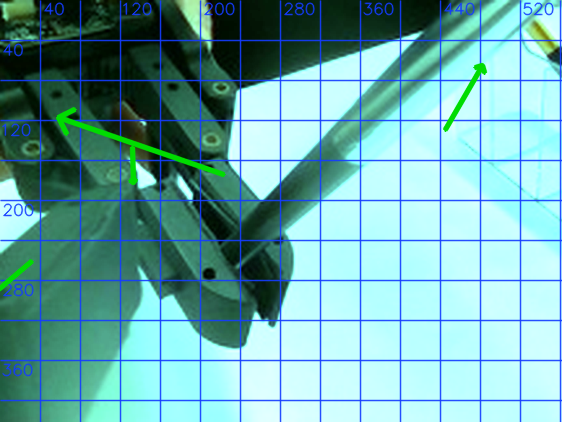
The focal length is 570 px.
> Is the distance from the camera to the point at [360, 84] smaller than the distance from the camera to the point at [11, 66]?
No.
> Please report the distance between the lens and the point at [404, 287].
27.2 centimeters.
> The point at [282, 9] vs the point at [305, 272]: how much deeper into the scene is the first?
46.2 centimeters.
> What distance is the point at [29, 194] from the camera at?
14.7 centimeters.
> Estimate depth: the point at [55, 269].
7.3 centimeters.
